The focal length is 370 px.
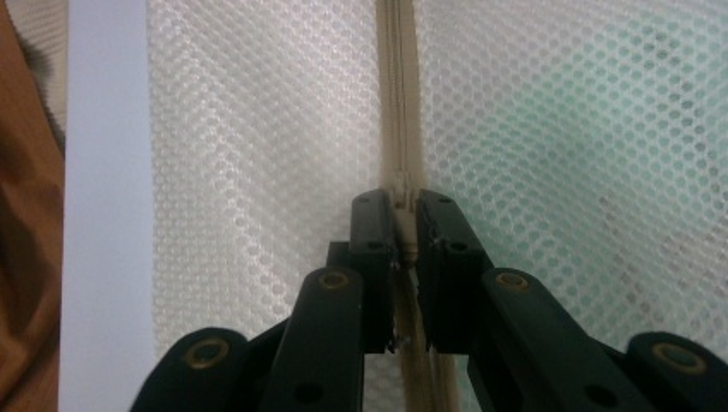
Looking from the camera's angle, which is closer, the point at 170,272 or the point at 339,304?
the point at 339,304

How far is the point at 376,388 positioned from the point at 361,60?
90 millimetres

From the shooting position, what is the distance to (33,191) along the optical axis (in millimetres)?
193

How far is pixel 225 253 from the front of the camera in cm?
11.9

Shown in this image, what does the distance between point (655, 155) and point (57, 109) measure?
0.847ft

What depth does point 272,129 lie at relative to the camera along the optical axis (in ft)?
0.401

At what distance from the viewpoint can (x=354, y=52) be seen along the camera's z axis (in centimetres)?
11.2

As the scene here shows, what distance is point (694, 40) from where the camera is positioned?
4.62 inches

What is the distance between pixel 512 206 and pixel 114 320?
0.134 metres

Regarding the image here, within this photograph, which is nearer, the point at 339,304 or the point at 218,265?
the point at 339,304

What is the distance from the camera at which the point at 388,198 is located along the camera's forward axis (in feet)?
0.326

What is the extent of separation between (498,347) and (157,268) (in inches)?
4.27

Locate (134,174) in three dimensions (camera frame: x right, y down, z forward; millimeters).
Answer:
(-77, -10, 124)

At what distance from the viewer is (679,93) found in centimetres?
11.8

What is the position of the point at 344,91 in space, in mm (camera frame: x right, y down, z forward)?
(-6, -37, 120)

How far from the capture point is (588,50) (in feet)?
0.397

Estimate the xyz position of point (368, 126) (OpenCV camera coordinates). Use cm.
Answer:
(0.1, -2.2, 10.3)

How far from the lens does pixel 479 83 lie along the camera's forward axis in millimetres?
122

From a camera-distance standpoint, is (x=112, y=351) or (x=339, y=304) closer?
(x=339, y=304)

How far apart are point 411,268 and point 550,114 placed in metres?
0.072
